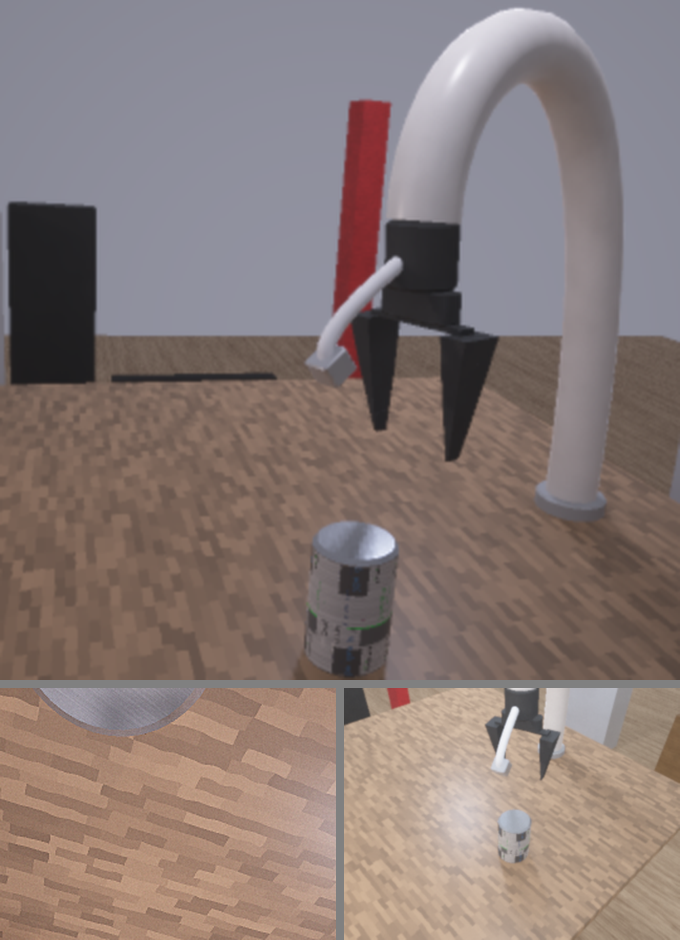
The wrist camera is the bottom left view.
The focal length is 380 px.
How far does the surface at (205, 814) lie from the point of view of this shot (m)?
Approximately 0.292 metres.

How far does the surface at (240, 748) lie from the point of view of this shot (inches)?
Approximately 10.4 inches.

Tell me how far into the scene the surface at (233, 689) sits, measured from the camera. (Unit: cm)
Approximately 24.4 centimetres.

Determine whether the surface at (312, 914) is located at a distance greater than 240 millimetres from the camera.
Yes.

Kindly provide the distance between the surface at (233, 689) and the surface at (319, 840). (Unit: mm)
Approximately 138 millimetres.

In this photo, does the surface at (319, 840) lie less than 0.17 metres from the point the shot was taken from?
No.

